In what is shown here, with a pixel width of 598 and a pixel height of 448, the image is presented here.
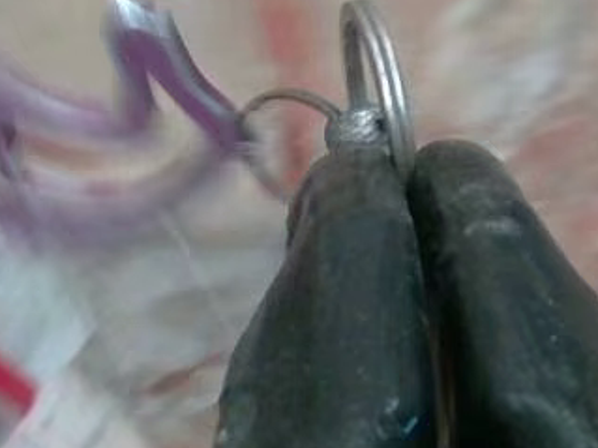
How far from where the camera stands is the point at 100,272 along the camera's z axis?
43.2 centimetres

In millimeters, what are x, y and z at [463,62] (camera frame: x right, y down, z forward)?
(79, -78, 355)

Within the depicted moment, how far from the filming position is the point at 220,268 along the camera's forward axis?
0.434 metres

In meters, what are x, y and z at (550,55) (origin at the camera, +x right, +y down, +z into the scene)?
(0.122, -0.082, 0.354)

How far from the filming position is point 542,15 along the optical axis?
34.0 centimetres

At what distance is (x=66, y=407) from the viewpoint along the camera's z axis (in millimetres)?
1025

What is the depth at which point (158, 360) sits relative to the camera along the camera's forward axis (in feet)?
1.602

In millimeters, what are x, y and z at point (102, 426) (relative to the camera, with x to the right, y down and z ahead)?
(-250, 258, 997)

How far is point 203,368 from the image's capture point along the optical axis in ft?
1.622

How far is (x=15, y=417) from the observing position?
0.978 m

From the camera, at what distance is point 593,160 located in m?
0.397

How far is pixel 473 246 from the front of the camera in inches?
2.68

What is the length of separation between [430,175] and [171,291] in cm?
37.5
